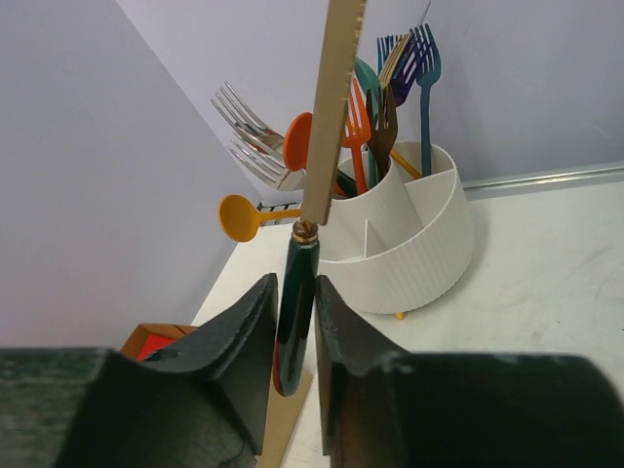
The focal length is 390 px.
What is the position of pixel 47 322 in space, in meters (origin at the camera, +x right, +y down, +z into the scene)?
(-0.258, 0.082, 0.373)

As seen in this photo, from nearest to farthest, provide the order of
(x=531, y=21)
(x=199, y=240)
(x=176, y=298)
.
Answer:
1. (x=531, y=21)
2. (x=176, y=298)
3. (x=199, y=240)

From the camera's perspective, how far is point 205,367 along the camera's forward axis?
6.4 cm

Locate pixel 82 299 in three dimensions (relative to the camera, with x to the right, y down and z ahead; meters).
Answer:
(-0.241, 0.065, 0.402)

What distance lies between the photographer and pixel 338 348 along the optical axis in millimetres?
78

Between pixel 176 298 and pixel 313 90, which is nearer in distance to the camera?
pixel 313 90

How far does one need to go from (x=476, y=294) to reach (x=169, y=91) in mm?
445

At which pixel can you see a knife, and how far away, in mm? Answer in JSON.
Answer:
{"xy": [331, 117], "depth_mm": 95}

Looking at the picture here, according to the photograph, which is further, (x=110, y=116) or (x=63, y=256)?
(x=110, y=116)

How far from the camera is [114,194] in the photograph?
43.6 cm

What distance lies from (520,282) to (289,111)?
33.4 cm

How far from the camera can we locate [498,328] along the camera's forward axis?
29.5 cm

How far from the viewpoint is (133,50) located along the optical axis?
1.520ft

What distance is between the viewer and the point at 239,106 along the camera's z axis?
0.27 meters

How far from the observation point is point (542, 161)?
1.385 feet

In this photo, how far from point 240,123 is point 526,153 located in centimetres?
32.5

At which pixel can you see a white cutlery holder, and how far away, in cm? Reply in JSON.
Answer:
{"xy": [409, 245], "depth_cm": 27.2}

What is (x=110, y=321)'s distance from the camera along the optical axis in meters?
0.42

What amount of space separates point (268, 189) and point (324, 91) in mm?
544
